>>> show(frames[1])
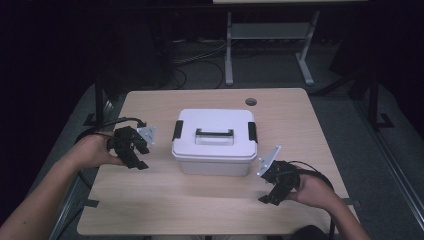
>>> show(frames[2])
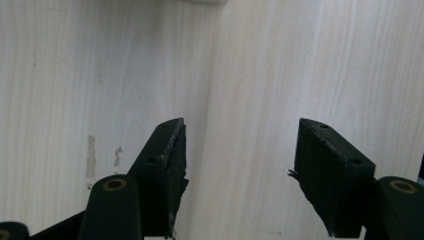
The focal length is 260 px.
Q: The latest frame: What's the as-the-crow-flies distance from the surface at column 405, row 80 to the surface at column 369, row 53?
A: ~0.038 m
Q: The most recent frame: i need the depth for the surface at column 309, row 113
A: ~0.220 m
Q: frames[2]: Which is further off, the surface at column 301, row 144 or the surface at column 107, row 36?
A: the surface at column 107, row 36
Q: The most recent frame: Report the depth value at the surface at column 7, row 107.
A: ~0.236 m
